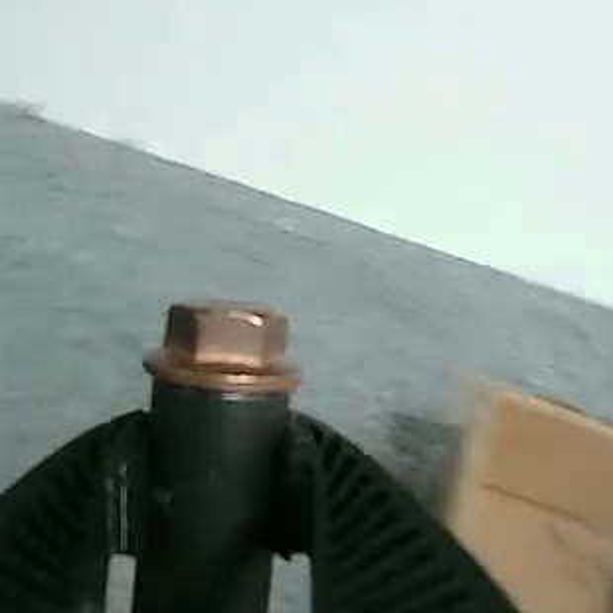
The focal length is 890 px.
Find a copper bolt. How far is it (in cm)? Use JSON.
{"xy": [222, 345], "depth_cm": 11.5}
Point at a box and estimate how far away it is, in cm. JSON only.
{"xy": [560, 501], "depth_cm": 29.8}
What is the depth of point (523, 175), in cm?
42.8
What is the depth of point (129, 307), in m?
0.352
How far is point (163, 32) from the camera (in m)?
0.442
